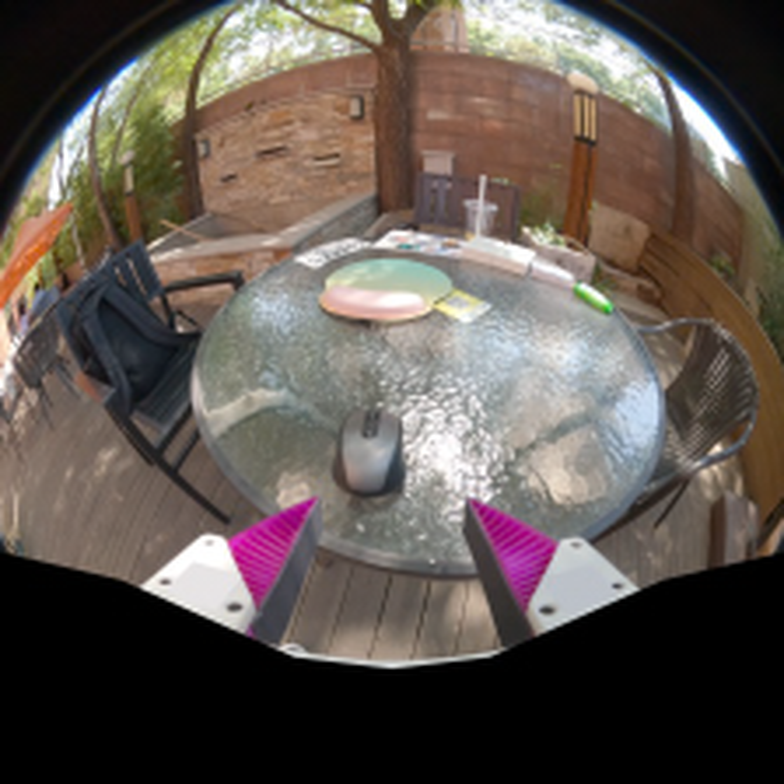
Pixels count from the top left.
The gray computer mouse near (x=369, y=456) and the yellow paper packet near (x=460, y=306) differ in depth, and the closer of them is the gray computer mouse.
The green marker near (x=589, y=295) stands 1.7 cm high.
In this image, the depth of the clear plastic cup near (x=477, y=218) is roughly 66.0 cm.
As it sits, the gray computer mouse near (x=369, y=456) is 3.3 cm tall.
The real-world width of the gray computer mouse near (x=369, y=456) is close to 5.5 cm.
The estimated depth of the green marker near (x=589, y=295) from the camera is 51.0 cm.
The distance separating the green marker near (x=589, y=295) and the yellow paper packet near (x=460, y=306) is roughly 30.4 cm.
